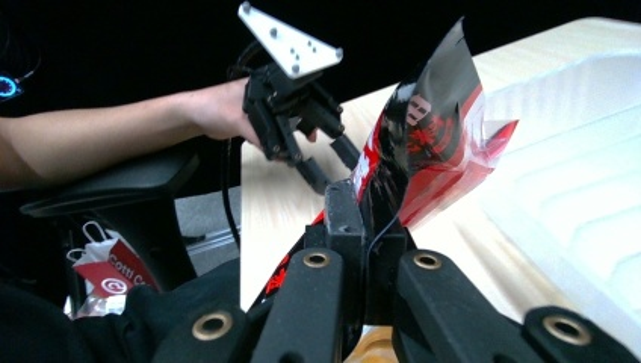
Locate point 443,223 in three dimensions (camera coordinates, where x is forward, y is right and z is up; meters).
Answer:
(0.288, 0.109, -0.037)

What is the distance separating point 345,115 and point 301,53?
0.242 metres

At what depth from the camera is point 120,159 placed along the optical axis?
393 millimetres

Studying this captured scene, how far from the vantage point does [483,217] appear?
281mm

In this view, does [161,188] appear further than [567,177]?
Yes

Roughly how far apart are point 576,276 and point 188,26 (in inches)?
40.57

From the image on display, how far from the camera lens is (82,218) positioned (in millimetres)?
1063

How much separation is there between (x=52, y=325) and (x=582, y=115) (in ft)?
1.603

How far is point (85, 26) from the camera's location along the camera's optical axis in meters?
0.926

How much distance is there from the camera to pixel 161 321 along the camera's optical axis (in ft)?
1.049

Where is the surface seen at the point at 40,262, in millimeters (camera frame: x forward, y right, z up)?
(1087, -934, -270)

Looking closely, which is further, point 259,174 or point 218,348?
point 259,174

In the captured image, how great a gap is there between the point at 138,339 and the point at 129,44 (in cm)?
91.5

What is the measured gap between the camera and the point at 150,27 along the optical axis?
3.033 ft

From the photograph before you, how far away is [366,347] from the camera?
0.207 m

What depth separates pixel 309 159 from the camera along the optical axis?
0.314 meters

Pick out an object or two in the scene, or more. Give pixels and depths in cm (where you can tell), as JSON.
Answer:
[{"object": "red-and-black snack packet", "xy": [424, 152]}, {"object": "container wall", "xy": [575, 173], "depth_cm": 23.4}]

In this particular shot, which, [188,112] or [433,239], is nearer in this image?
[433,239]
